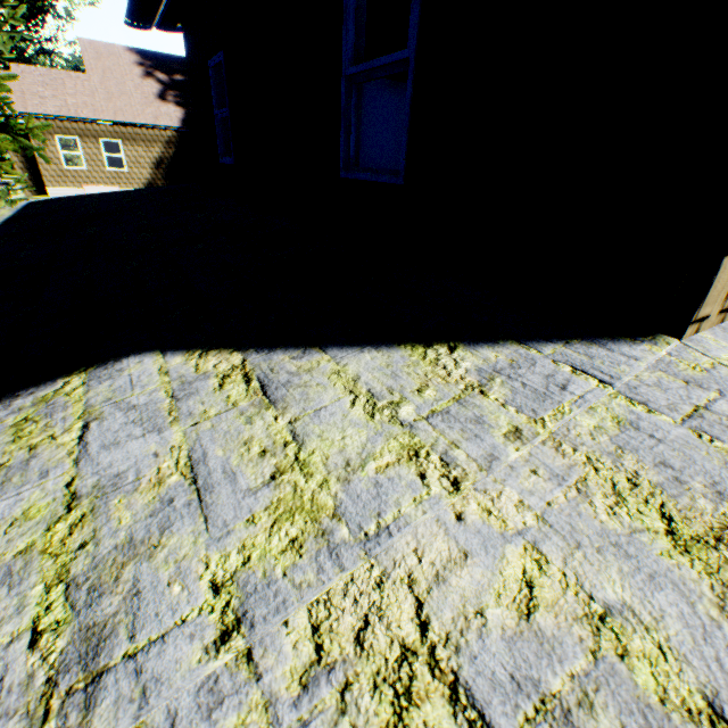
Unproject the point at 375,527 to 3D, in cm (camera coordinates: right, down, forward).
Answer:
(3, 47, 104)

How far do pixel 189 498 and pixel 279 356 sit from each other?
83 cm

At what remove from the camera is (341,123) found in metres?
3.41

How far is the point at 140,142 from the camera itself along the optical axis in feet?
70.9

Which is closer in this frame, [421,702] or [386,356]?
[421,702]

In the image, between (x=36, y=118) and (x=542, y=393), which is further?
(x=36, y=118)

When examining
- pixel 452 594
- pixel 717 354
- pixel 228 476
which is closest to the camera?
pixel 452 594

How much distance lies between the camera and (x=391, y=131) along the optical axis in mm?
10836

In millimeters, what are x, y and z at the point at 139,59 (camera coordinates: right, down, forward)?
(-14244, -19292, 23078)

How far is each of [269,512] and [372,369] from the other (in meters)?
0.78

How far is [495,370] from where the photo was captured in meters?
1.57

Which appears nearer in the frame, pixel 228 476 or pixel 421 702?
pixel 421 702

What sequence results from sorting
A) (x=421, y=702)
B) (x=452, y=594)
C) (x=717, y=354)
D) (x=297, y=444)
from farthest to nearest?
1. (x=717, y=354)
2. (x=297, y=444)
3. (x=452, y=594)
4. (x=421, y=702)

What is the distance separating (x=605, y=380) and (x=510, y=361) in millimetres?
362

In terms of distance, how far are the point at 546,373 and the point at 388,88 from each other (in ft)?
38.4

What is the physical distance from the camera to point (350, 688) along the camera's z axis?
29.8 inches

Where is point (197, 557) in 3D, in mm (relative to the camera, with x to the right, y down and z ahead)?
(-469, 546, 1024)

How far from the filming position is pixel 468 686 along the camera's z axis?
0.74 m

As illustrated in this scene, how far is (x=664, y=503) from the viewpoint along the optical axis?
3.31 ft

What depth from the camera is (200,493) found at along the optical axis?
1208 mm

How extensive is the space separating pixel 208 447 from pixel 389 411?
0.70 meters

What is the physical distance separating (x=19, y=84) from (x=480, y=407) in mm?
29629

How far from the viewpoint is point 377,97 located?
10188 mm
